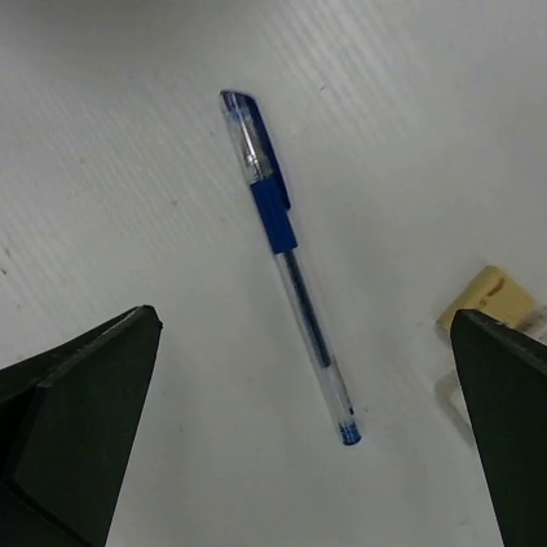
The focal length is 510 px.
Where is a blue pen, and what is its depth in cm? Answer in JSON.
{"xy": [252, 145], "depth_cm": 19.9}
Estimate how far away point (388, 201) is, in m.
0.205
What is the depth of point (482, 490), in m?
0.216
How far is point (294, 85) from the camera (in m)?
0.200
